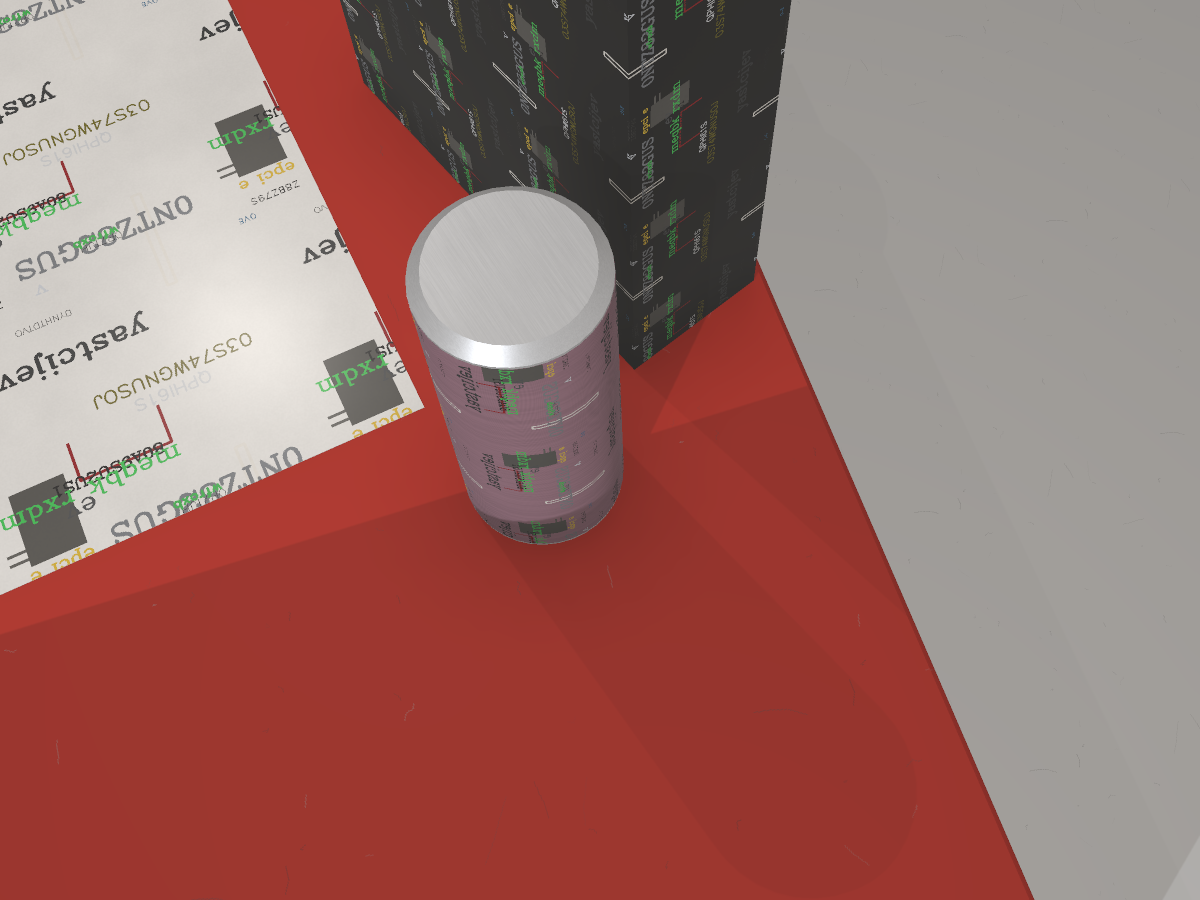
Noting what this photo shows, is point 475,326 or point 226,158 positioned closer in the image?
point 475,326

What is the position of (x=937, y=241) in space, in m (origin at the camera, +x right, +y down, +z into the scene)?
(0.364, -0.225, 1.503)

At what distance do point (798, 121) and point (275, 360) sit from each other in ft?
3.883

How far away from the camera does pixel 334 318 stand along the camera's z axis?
49.7 centimetres

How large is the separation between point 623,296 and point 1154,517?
107.4cm

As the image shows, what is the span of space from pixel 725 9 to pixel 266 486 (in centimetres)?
22.6

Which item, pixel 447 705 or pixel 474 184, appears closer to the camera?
pixel 447 705

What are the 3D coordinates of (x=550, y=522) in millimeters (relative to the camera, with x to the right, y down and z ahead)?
(-16, 23, 438)

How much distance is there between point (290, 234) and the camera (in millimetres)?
512

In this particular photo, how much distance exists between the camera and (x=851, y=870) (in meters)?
0.415

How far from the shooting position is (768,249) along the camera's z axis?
150.6cm

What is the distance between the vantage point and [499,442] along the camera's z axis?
383 mm

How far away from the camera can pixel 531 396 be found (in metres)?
0.356

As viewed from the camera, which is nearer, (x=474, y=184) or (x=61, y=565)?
(x=61, y=565)

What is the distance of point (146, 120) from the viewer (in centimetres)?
53.5

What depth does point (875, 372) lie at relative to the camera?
4.731 feet

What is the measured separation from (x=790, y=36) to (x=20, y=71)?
3.977ft

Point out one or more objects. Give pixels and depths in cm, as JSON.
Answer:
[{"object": "can", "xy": [524, 357], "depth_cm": 34.0}]
